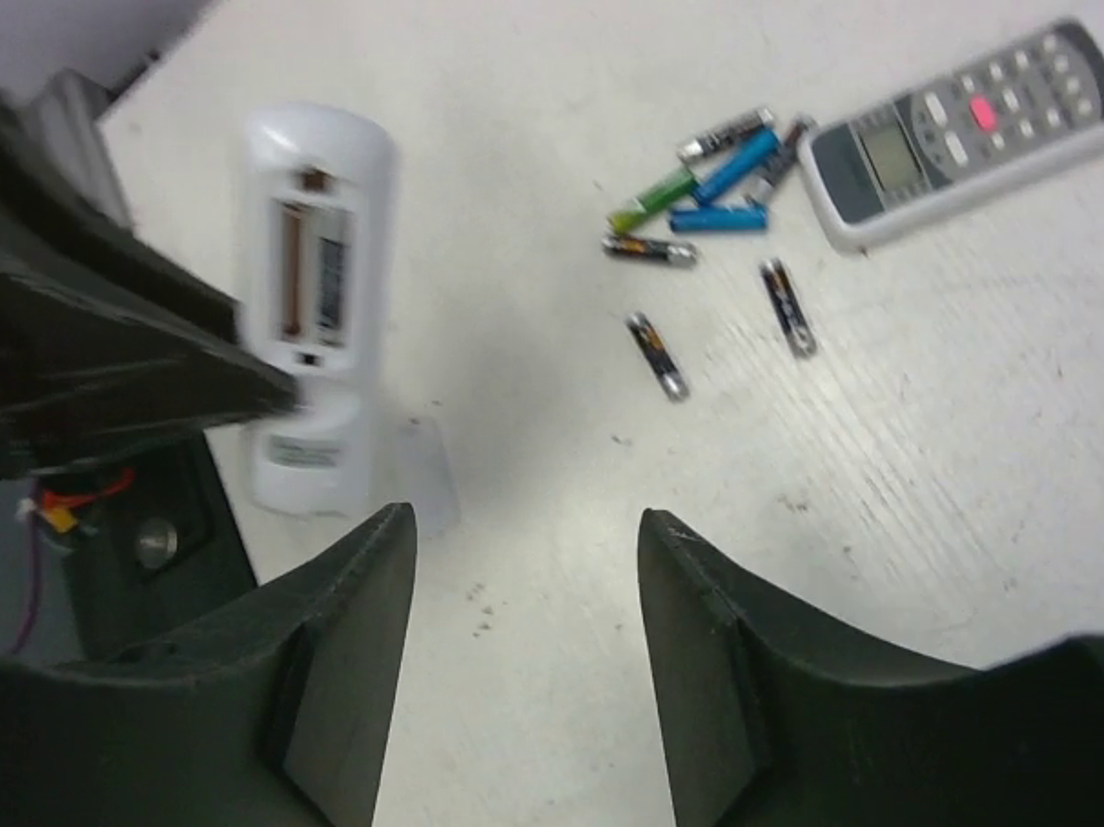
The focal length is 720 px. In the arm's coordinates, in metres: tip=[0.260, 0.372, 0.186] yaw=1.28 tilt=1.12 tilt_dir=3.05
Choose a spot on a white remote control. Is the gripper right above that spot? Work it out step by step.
White remote control: pixel (1033, 108)
Going straight down, the gripper lands at: (684, 557)
Gap right in the picture ≈ 0.143 m
Gap up in the picture ≈ 0.163 m
Picture right, in the arm's axes = (cos(yaw), sin(yaw)) = (cos(1.28), sin(1.28)) = (0.287, 0.958)
Picture up, in the arm's axes = (-sin(yaw), cos(yaw)) = (-0.958, 0.287)
Move = gap right × picture right + gap up × picture up = 0.143 × (0.287, 0.958) + 0.163 × (-0.958, 0.287) = (-0.115, 0.184) m
New position = tip + move = (0.260, 0.372) + (-0.115, 0.184) = (0.145, 0.556) m
Distance to move = √((-0.115)² + 0.184²) = 0.217 m
Lined up (within 0.02 m)? 0.217 ≥ 0.02, so no
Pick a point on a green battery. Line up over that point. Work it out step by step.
Green battery: pixel (680, 183)
Going straight down, the gripper lands at: (684, 557)
Gap right in the picture ≈ 0.009 m
Gap up in the picture ≈ 0.166 m
Picture right, in the arm's axes = (cos(yaw), sin(yaw)) = (cos(1.28), sin(1.28)) = (0.287, 0.958)
Picture up, in the arm's axes = (-sin(yaw), cos(yaw)) = (-0.958, 0.287)
Move = gap right × picture right + gap up × picture up = 0.009 × (0.287, 0.958) + 0.166 × (-0.958, 0.287) = (-0.156, 0.056) m
New position = tip + move = (0.260, 0.372) + (-0.156, 0.056) = (0.104, 0.428) m
Distance to move = √((-0.156)² + 0.056²) = 0.166 m
Lined up before the move (within 0.02 m)? 0.166 ≥ 0.02, so no
